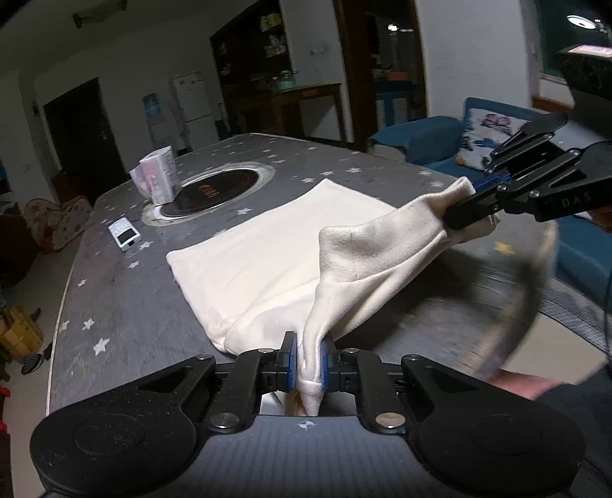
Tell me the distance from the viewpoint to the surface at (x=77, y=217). 2.48 m.
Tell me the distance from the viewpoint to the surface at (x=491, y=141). 1.22 m.
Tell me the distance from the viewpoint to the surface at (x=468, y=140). 1.32 m.
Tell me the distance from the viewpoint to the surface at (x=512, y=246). 0.28 m.
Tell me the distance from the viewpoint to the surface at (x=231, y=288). 0.30 m.
